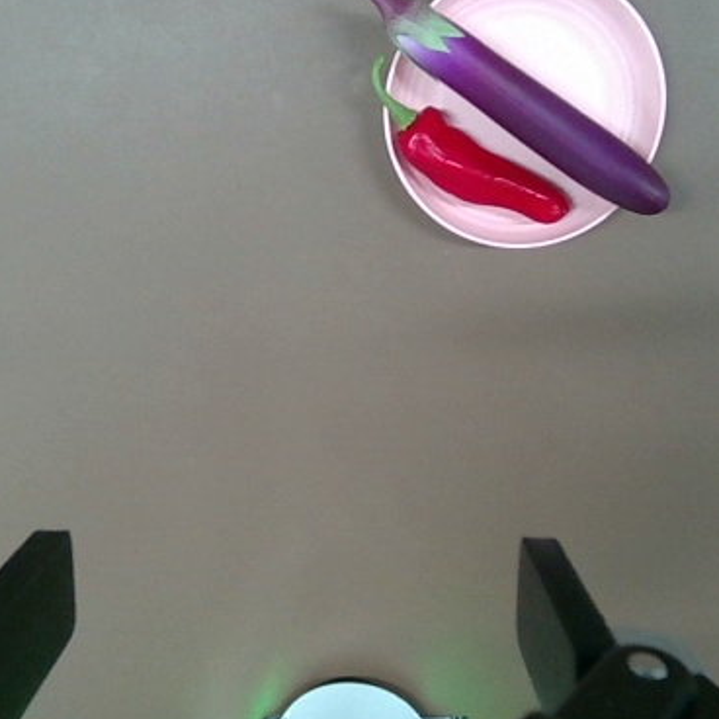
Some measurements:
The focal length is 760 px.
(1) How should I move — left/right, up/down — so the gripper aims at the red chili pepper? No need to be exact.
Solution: 9 centimeters to the right / 12 centimeters up.
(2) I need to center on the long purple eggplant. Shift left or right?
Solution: Right.
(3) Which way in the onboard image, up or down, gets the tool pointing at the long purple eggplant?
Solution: Up.
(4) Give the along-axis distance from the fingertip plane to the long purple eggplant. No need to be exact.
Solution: 36 centimeters.
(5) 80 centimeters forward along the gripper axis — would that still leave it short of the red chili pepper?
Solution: No.
